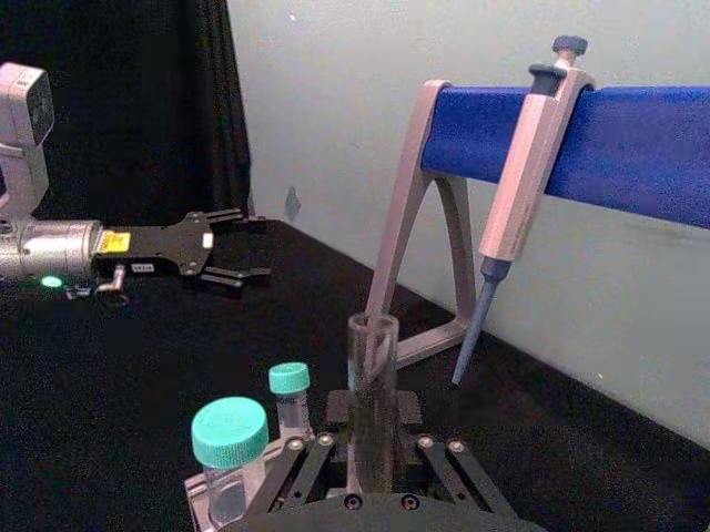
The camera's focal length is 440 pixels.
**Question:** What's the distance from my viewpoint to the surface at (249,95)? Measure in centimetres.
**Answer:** 91.6

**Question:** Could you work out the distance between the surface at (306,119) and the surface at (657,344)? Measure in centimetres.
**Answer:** 60.4

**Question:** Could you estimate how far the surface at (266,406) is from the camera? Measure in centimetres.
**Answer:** 39.6

